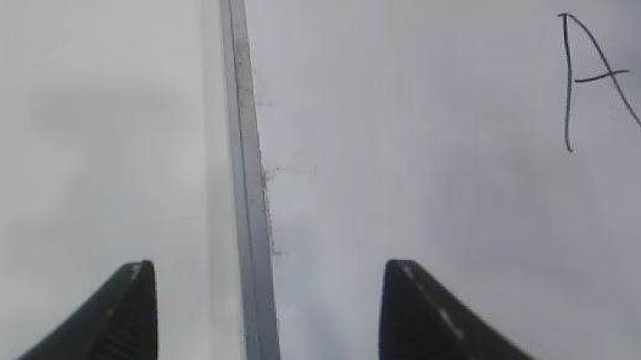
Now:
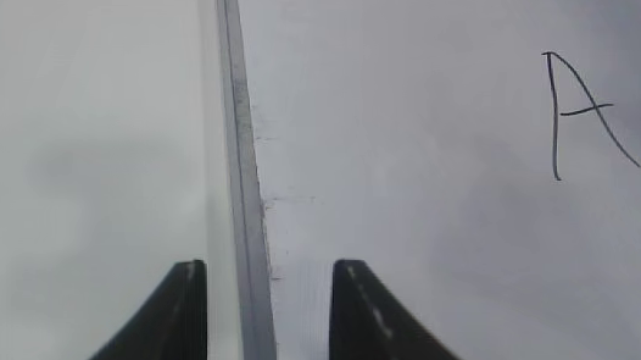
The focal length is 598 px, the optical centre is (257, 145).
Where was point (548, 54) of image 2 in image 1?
[564, 15]
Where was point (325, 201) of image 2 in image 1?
[329, 172]
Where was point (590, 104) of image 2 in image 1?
[605, 70]
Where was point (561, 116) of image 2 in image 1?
[575, 83]
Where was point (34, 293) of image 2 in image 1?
[30, 264]
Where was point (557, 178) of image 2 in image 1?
[568, 149]
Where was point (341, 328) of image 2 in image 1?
on the gripper
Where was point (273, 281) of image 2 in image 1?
[275, 255]
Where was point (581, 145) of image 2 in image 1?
[595, 114]
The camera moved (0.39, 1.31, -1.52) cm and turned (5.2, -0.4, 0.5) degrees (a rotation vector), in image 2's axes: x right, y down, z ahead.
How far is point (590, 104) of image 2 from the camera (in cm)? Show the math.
Match in image 1: (605, 70)
Lens distortion: small
Without the rotation = (605, 70) rotated by (-5.2, 0.4, -0.5) degrees = (608, 121)
Disparity in x = 608 - 590 = 18 px
Pixels from centre = 608 - 257 = 351 px
Depth = (focal length · move right - pixels from centre · move ahead) / disparity = (598 · 0.39 - 351 · (-1.52)) / 18 = (233.22 - (-533.52)) / 18 = 766.74 / 18 = 42.6 cm
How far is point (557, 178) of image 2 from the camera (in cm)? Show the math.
Match in image 1: (568, 149)
Lens distortion: small
Without the rotation = (568, 149) rotated by (-5.2, 0.4, -0.5) degrees = (575, 201)
Disparity in y = 201 - 178 = 23 px
Pixels from centre = 201 - 145 = 56 px
Depth = (focal length · move down - pixels from centre · move ahead) / disparity = (598 · 1.31 - 56 · (-1.52)) / 23 = (783.38 - (-85.12)) / 23 = 868.5 / 23 = 37.8 cm
